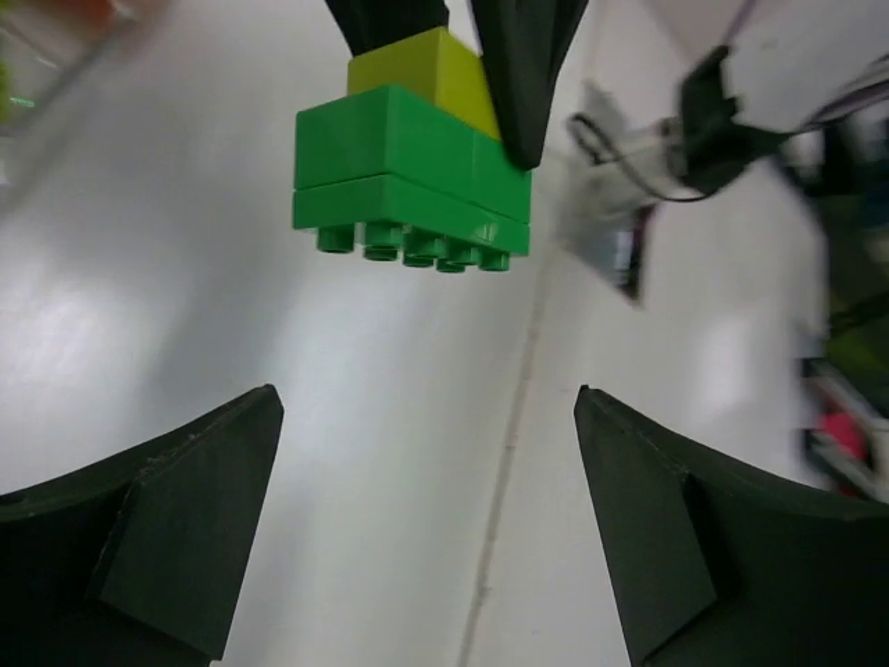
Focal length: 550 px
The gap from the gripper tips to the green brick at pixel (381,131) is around 7.1 cm.
